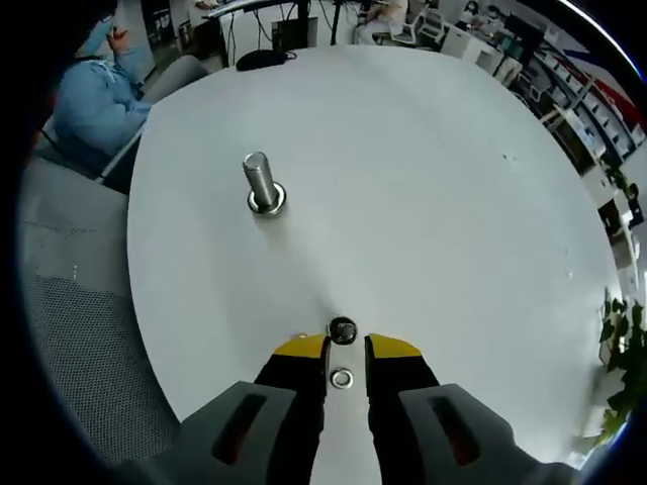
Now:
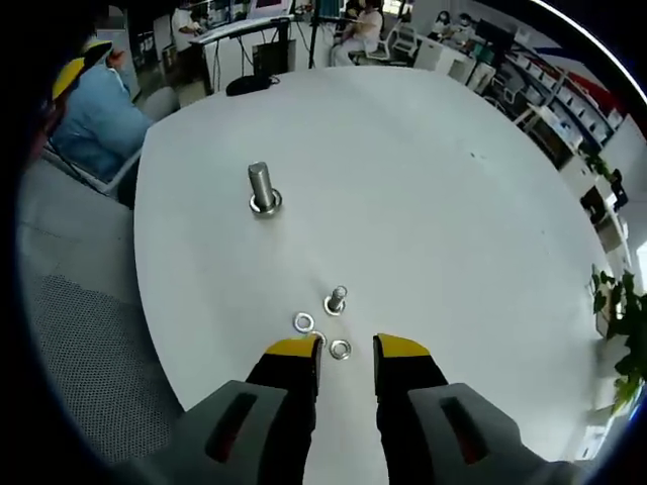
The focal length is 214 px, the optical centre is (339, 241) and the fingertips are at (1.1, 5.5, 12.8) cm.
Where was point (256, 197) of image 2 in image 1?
[255, 194]
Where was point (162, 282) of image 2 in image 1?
[154, 283]
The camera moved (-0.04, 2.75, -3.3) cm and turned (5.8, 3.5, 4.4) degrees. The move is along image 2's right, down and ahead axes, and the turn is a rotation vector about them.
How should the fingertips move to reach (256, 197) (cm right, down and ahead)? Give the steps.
Same point in image 1: (255, 194)
Lens distortion: small
With the camera's turn undone = (255, 194) rotated by (-5.8, -3.5, -4.4) degrees = (238, 222)
Shift in y = 222 - 197 = 25 px
Pixels from centre = 222 - 241 = -19 px
Depth = (focal length * move down - pixels from centre * move ahead) / shift = (214 * 2.75 - (-19) * (-3.3)) / 25 = (588.5 - 62.7) / 25 = 525.8 / 25 = 21.0 cm
Right of the camera: about -8.8 cm
Down from the camera: about -4.6 cm
Offset = (right, down, depth) - fingertips = (-8.8, -4.6, 21.0) - (1.1, 5.5, 12.8) = (-9.9, -10.1, 8.2) cm
Between the fingers? no
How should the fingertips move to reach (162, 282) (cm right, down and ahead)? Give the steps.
Same point in image 1: (154, 283)
Lens distortion: too large to triangulate
Depth: about 17.8 cm
Right of the camera: about -20.3 cm
Down from the camera: about 4.7 cm
Offset = (right, down, depth) - fingertips = (-20.3, 4.7, 17.8) - (1.1, 5.5, 12.8) = (-21.4, -0.8, 5.0) cm
Between the fingers? no
